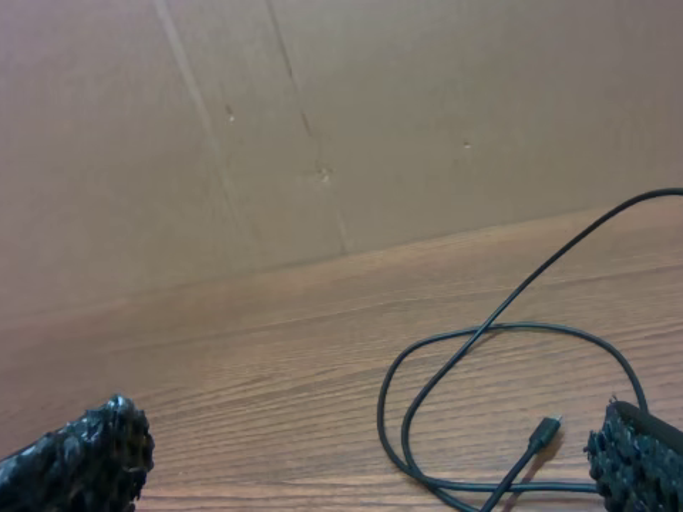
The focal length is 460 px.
The camera is separated from the surface at x=539, y=302 by 42.3 cm.
Measured from the camera, the surface at x=16, y=141 is 71.4 cm away.
Weighing the surface at x=591, y=94 against the surface at x=214, y=427 for camera distance, the nearer is the surface at x=214, y=427.
